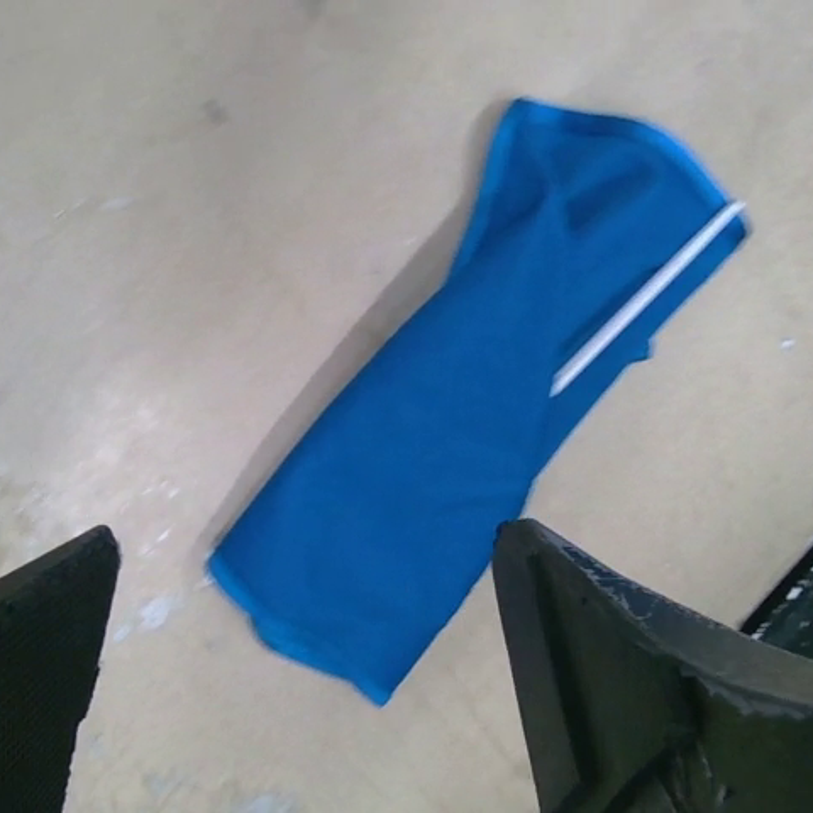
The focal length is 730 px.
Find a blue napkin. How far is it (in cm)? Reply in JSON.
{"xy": [605, 227], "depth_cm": 28.5}
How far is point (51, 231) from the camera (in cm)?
28.6
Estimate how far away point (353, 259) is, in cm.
31.0
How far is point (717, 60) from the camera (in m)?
0.318
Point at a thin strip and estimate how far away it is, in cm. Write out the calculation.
Position in the image: (700, 241)
Edge pixels: (550, 390), (741, 202)
Span in the image = √((741 - 550)² + (390 - 202)²) = 268 px
Actual span ≈ 10.5 cm
Depth = focal length × actual span / span in the image = 730 × 10.5 / 268 = 28.6 cm
